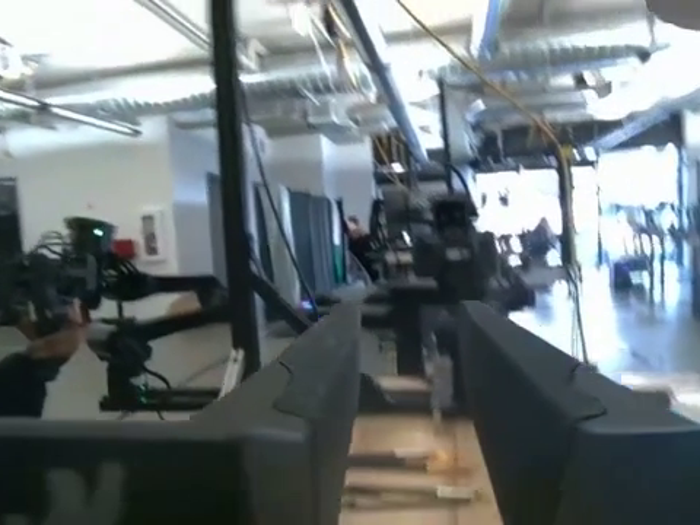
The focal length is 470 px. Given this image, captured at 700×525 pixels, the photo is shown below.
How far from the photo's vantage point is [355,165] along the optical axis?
17.169ft

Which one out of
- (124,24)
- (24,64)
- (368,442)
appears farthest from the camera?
(24,64)

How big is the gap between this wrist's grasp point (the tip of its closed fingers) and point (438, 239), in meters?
0.498

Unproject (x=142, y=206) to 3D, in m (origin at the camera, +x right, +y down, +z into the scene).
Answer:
(-2.269, -0.615, 5.300)

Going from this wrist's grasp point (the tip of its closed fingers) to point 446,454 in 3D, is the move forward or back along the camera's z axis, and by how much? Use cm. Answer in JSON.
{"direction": "forward", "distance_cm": 48.7}

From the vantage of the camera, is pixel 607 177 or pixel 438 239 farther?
pixel 607 177

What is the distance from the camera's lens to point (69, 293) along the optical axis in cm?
73.7

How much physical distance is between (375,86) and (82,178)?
334.7 centimetres

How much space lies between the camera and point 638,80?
4554mm

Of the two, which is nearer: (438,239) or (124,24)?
(438,239)

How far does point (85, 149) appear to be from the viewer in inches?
208.54

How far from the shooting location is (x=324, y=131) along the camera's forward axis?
522.0cm

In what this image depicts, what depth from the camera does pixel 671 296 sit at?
15.172 ft

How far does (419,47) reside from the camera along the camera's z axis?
13.708ft

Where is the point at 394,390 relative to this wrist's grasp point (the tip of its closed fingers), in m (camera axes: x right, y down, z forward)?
(0.060, 0.195, 0.683)

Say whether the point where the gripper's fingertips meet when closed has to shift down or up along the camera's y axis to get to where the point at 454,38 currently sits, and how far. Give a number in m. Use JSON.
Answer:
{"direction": "up", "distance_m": 1.974}

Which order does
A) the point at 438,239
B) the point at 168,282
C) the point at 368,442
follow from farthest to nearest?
the point at 168,282
the point at 368,442
the point at 438,239

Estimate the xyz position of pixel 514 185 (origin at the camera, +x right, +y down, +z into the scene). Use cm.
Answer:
(148.0, -68.7, 418.4)

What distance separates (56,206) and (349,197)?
10.505 ft

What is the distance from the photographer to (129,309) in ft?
2.716

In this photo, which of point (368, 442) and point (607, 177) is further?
point (607, 177)

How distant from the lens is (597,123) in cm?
469.7

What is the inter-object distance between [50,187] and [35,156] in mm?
364

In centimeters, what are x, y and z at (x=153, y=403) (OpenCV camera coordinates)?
(-33.5, 24.2, 82.5)

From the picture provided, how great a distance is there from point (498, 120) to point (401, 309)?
381.7cm

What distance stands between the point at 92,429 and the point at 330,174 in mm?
5296

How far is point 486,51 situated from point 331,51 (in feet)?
4.562
